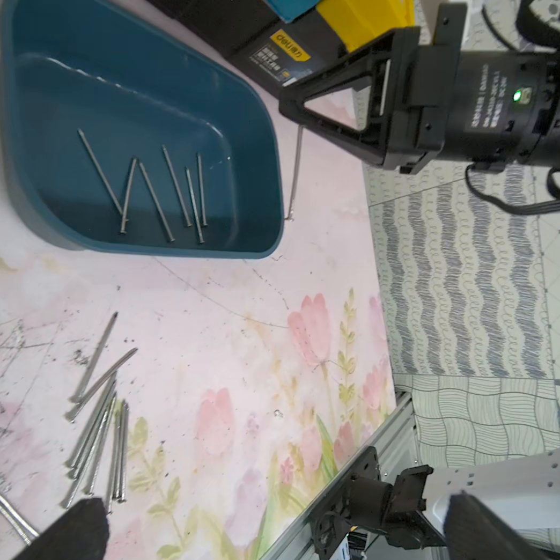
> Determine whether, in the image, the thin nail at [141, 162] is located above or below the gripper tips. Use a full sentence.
The thin nail at [141, 162] appears above the gripper tips in the image.
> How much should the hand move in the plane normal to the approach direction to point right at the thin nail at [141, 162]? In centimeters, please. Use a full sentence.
Aligning the claw with the thin nail at [141, 162] in the end effector's frame takes 12 cm to the left and 5 cm up.
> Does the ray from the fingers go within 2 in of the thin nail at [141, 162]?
No.
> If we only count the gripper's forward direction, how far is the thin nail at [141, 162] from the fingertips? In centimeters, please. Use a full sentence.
In the pointing direction, the distance still to close between the jaws and the thin nail at [141, 162] is 29 cm.
